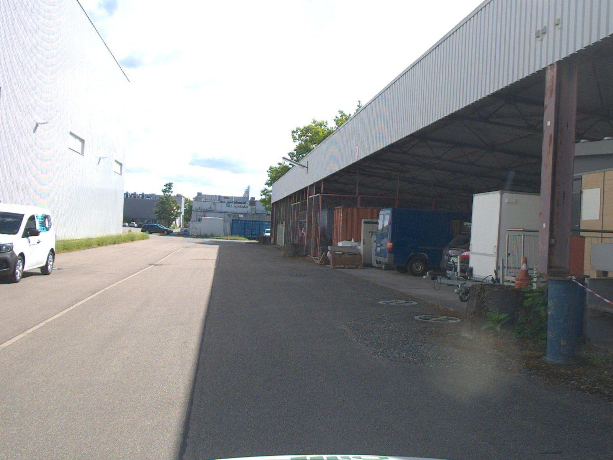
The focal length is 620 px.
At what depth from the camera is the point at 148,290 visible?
14913mm

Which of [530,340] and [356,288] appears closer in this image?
[530,340]

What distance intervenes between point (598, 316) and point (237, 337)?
5.03 meters

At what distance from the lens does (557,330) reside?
291 inches

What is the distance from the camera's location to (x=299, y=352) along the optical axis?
7737 millimetres

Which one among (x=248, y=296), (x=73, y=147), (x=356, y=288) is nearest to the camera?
(x=248, y=296)

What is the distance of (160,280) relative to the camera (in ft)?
58.4

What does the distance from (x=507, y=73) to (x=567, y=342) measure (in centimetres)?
500

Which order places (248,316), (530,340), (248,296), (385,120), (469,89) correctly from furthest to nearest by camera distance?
(385,120) > (248,296) > (469,89) > (248,316) > (530,340)

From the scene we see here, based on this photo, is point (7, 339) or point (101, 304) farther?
point (101, 304)

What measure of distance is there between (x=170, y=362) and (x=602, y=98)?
13865 millimetres

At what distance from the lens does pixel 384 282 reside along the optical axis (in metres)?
18.2

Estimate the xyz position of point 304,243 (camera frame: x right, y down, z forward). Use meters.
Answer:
(-0.11, 0.72, 34.94)

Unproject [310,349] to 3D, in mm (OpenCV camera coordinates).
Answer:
(58, 1469, 7973)

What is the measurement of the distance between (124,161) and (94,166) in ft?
44.9

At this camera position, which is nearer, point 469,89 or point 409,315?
point 409,315

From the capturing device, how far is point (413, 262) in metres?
21.9

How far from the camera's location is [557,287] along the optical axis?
7416 mm

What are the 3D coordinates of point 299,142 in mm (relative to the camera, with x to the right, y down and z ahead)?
(-841, -9591, 71387)

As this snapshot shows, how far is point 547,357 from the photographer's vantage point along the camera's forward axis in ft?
24.8

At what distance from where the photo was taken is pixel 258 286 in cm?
1645

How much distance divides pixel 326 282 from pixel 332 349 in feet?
33.6

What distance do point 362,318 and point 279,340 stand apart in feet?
8.86
